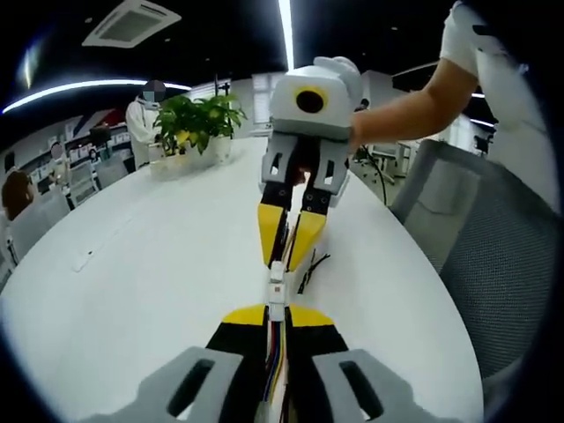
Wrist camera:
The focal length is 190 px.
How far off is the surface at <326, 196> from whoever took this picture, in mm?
150 millimetres

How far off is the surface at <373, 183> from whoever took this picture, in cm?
267.8 centimetres

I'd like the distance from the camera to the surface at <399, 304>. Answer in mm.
152 millimetres

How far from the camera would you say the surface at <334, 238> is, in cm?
26.4 centimetres

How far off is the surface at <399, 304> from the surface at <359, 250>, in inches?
3.9 inches

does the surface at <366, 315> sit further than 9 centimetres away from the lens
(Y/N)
Y

